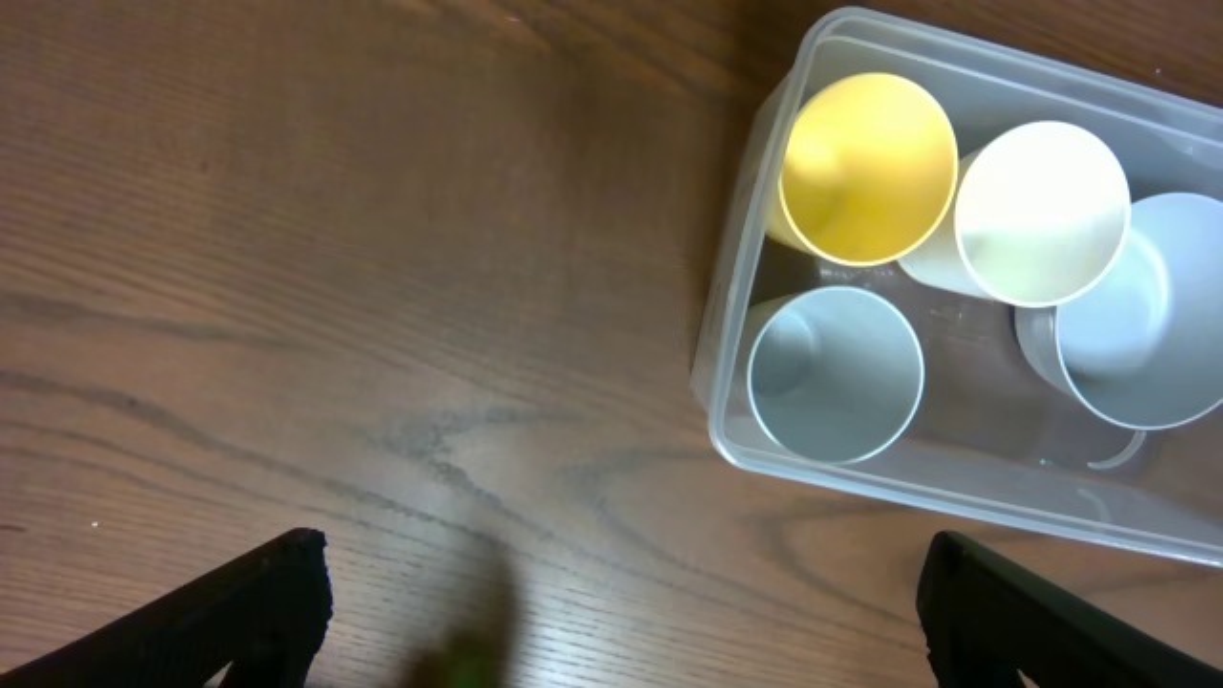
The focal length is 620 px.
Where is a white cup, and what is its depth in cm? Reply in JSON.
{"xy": [1021, 249], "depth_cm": 27.6}
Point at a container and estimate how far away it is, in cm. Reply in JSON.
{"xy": [1008, 457], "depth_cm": 36.5}
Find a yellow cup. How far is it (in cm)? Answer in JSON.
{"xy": [872, 159], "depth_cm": 29.5}
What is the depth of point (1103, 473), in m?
0.372
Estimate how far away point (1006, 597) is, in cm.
7.3
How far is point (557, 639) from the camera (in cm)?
35.4
